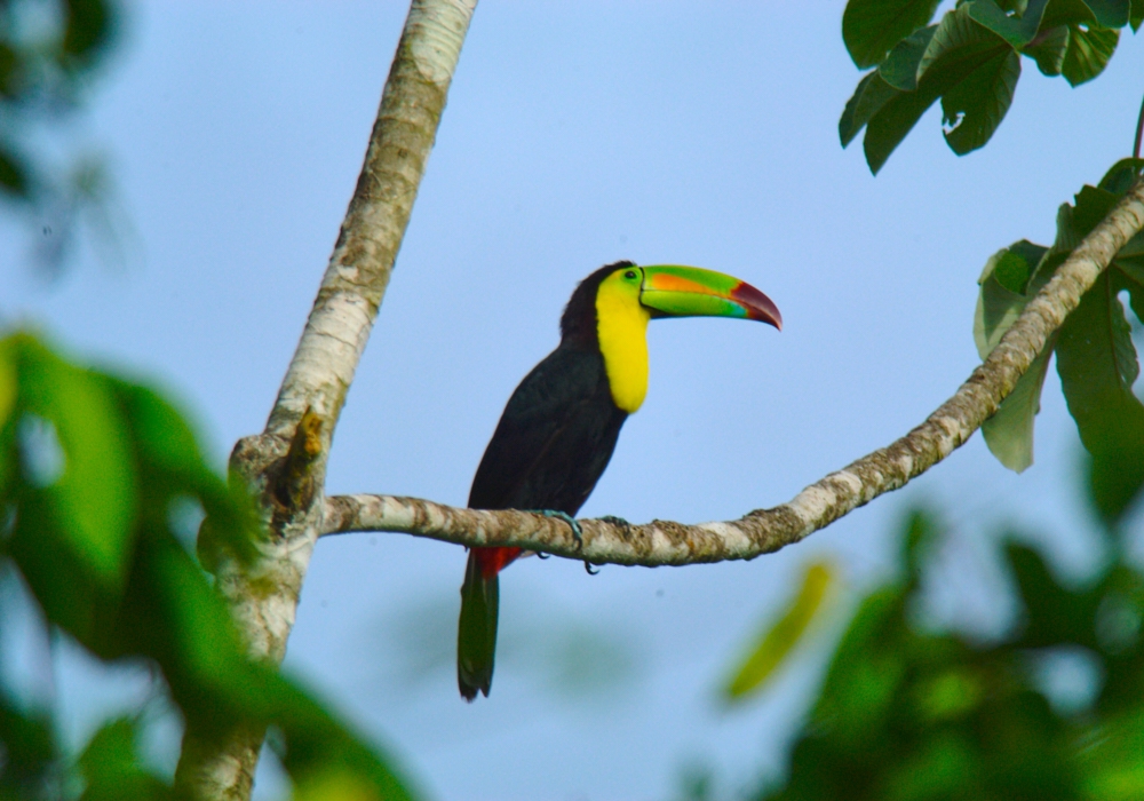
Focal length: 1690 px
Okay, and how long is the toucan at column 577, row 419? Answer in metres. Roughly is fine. It measures roughly 0.45 metres.
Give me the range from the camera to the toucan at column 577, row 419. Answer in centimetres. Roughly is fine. Around 162 centimetres.
